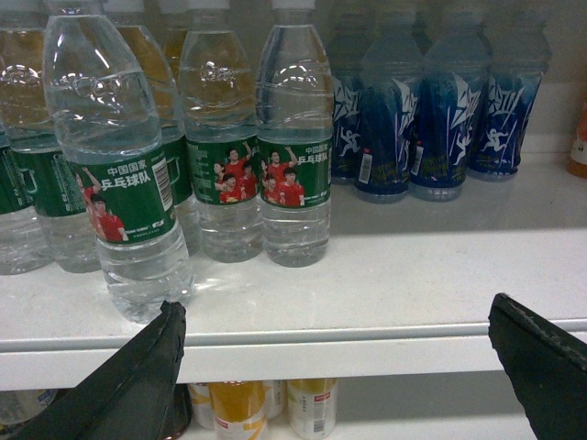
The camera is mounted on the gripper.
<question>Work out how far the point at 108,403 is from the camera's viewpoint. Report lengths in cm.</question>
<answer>around 6.4 cm</answer>
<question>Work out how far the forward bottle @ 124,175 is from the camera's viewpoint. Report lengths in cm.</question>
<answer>around 22.0 cm</answer>
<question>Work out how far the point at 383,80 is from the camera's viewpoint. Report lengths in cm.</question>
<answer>around 39.6 cm</answer>
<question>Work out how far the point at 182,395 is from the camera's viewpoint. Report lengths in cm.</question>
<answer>around 48.5 cm</answer>
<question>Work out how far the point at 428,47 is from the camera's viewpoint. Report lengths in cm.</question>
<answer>around 40.5 cm</answer>
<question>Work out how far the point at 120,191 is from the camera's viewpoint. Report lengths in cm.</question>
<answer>around 22.3 cm</answer>
